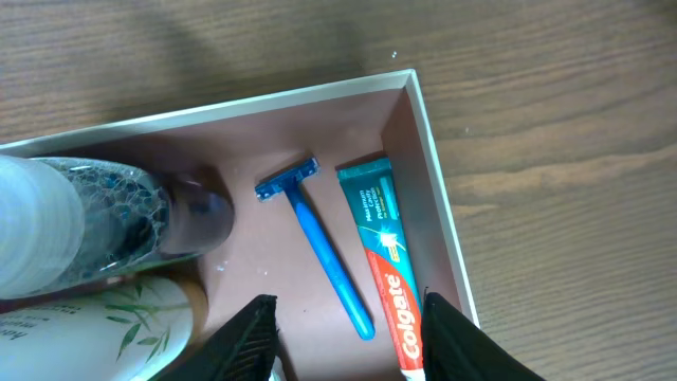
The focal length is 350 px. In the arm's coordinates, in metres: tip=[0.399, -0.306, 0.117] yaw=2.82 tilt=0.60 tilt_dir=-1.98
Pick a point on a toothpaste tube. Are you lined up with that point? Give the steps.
Toothpaste tube: pixel (365, 179)
Going straight down, the gripper lands at: (328, 274)
Gap right in the picture ~ 0.022 m
Gap up in the picture ~ 0.058 m
Picture right, in the arm's axes = (cos(yaw), sin(yaw)) = (cos(2.82), sin(2.82)) = (-0.949, 0.316)
Picture up, in the arm's axes = (-sin(yaw), cos(yaw)) = (-0.316, -0.949)
Move = gap right * picture right + gap up * picture up = 0.022 * (-0.949, 0.316) + 0.058 * (-0.316, -0.949) = (-0.039, -0.048) m
Target = tip + move = (0.399, -0.306) + (-0.039, -0.048) = (0.360, -0.354) m
Distance to move = sqrt((-0.039)**2 + (-0.048)**2) = 0.062 m
Lined up (within 0.02 m)? 0.062 >= 0.02, so no
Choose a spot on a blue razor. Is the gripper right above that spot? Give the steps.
Blue razor: pixel (286, 183)
Going straight down, the gripper lands at: (328, 274)
Gap right in the picture ~ -0.027 m
Gap up in the picture ~ 0.055 m
Picture right, in the arm's axes = (cos(yaw), sin(yaw)) = (cos(2.82), sin(2.82)) = (-0.949, 0.316)
Picture up, in the arm's axes = (-sin(yaw), cos(yaw)) = (-0.316, -0.949)
Move = gap right * picture right + gap up * picture up = -0.027 * (-0.949, 0.316) + 0.055 * (-0.316, -0.949) = (0.008, -0.061) m
Target = tip + move = (0.399, -0.306) + (0.008, -0.061) = (0.407, -0.367) m
Distance to move = sqrt(0.008**2 + (-0.061)**2) = 0.062 m
Lined up (within 0.02 m)? 0.062 >= 0.02, so no
